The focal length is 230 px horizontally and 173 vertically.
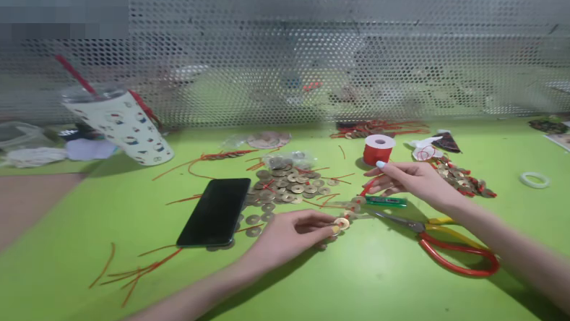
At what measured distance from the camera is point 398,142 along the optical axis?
516 millimetres

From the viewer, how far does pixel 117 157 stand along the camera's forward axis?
57.4 cm

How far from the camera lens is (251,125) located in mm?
651

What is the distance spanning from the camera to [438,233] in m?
0.285

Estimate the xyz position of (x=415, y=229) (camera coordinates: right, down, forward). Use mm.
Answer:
(194, 136, 299)

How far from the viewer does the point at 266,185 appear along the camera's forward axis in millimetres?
436

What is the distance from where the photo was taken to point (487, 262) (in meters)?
0.249

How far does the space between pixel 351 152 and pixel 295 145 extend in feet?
0.439

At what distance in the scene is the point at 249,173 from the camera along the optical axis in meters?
0.476

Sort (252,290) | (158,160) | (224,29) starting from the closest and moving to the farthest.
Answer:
(252,290) → (158,160) → (224,29)

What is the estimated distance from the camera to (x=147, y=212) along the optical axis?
42.7cm

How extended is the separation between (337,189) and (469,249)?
0.236 meters

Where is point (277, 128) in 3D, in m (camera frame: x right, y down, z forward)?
(-0.014, -0.112, 0.626)

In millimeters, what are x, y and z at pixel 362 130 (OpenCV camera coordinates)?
(199, -104, 566)

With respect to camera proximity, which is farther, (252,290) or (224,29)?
(224,29)

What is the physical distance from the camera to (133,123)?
46.2 centimetres

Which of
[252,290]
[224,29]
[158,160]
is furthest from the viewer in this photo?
[224,29]

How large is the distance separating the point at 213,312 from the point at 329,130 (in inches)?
19.63

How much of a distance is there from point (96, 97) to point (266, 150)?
11.09 inches

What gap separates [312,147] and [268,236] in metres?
0.317

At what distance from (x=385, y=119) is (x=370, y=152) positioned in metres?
0.237
